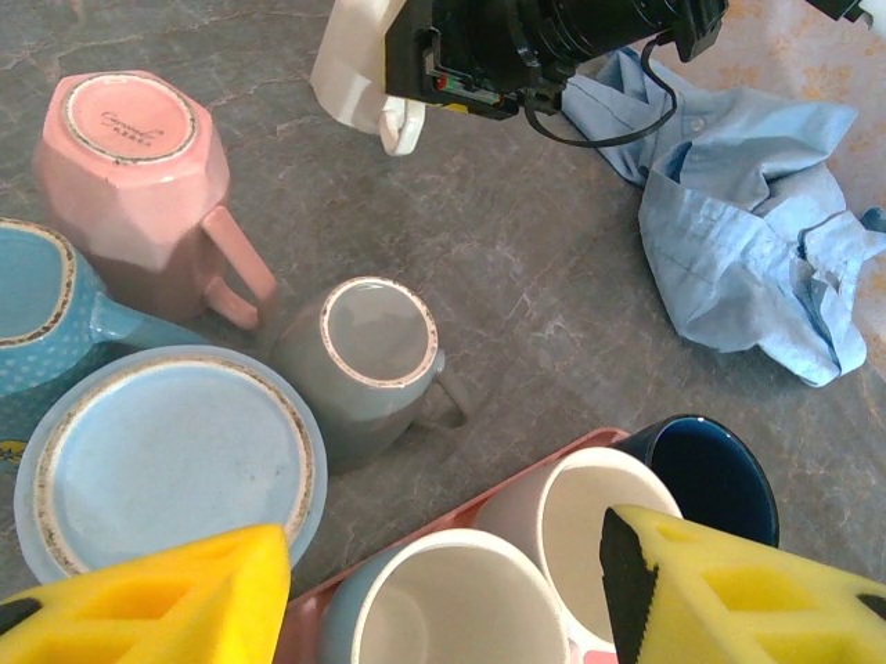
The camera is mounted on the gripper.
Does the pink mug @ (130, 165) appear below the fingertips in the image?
Nope
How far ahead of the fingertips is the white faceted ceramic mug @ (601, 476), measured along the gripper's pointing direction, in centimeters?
About 13.1cm
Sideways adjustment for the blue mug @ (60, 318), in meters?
Left: 0.129m
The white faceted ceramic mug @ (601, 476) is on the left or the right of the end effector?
Right
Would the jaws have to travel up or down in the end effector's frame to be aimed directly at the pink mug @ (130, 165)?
Up
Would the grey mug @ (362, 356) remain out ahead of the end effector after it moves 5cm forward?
Yep
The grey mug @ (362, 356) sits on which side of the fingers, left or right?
Left
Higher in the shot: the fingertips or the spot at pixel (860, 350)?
The spot at pixel (860, 350)
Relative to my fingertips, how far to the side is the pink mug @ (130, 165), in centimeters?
Left: 12.0cm
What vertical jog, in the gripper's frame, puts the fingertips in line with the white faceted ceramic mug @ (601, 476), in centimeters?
Down: 9.8cm
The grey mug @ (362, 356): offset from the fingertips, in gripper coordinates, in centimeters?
Left: 3.3cm; down: 3.3cm; forward: 12.7cm
